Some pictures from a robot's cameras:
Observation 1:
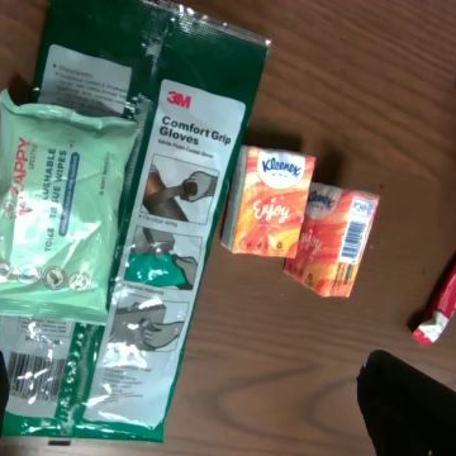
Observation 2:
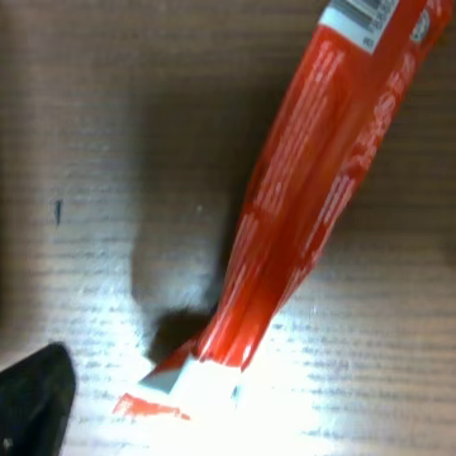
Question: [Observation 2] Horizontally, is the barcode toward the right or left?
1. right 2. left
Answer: 1. right

